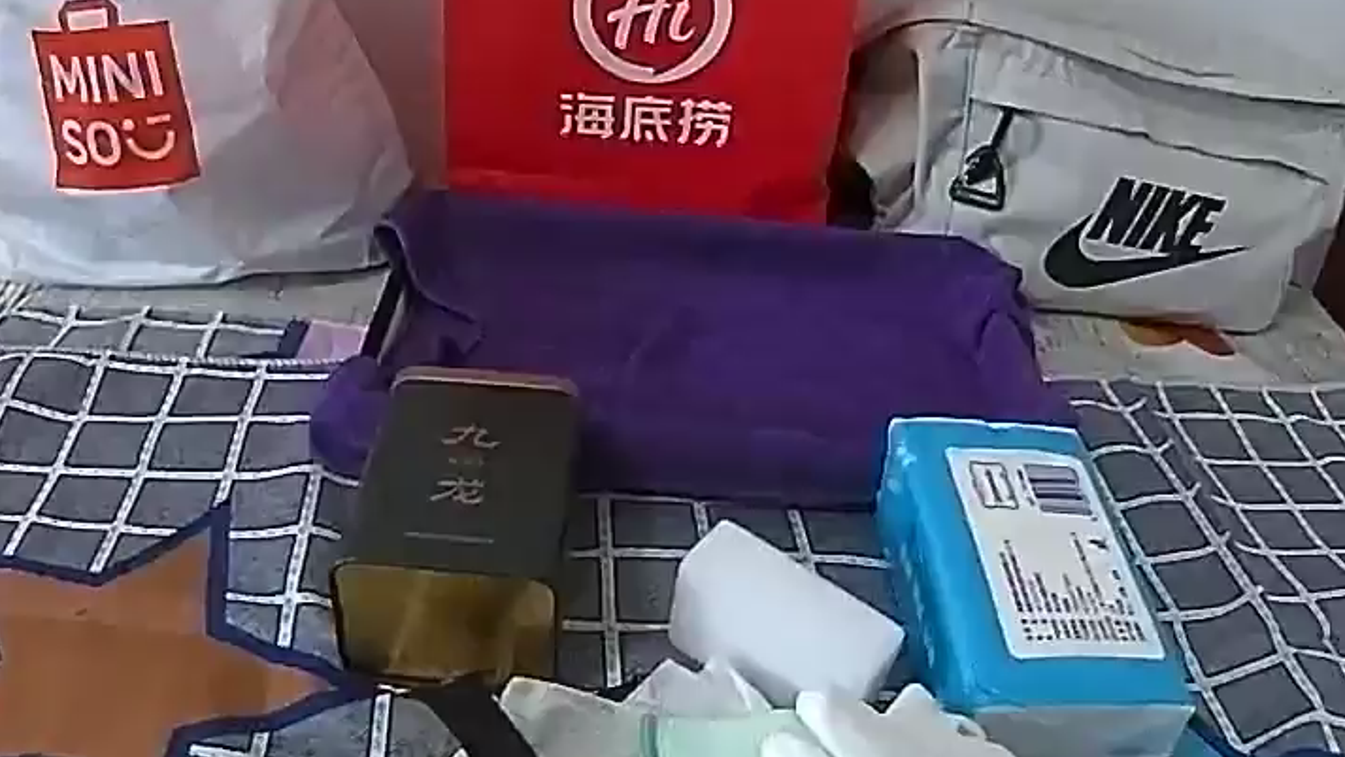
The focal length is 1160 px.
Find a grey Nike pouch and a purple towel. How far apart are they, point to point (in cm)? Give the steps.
Grey Nike pouch: pixel (1149, 180), depth ≈ 63.8 cm
Purple towel: pixel (740, 359), depth ≈ 60.6 cm
Difference across the image ≈ 28.3 cm
Depth difference = 63.8 - 60.6 = 3.2 cm
Distance = sqrt(difference across the image^2 + depth difference^2) = sqrt(28.3^2 + 3.2^2) = 28.5 cm
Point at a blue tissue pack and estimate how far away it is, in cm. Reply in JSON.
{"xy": [1023, 597], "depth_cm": 40.1}
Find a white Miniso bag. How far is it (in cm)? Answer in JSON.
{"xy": [174, 102], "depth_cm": 52.7}
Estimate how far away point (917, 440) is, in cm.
47.0
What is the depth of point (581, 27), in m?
0.604
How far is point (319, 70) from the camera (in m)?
0.569
